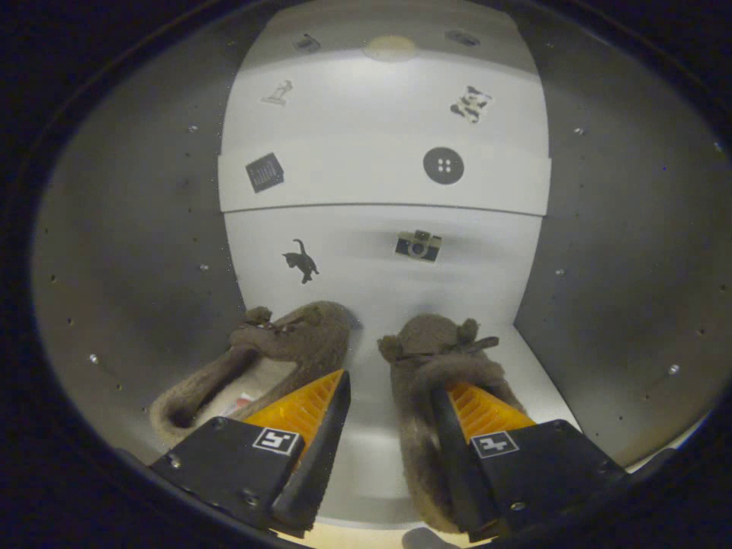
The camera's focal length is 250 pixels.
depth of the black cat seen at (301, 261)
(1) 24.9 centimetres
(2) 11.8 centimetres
(1) 24.9 centimetres
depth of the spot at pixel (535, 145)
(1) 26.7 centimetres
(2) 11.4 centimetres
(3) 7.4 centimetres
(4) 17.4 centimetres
(4) 17.4 centimetres
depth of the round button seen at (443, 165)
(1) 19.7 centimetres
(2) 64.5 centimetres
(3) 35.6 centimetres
(1) 19.7 centimetres
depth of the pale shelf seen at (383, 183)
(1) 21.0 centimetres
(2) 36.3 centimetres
(1) 21.0 centimetres
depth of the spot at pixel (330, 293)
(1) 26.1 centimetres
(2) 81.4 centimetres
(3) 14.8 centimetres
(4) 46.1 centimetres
(1) 26.1 centimetres
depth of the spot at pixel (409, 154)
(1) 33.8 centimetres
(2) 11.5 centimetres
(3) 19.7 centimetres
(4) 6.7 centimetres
(3) 19.7 centimetres
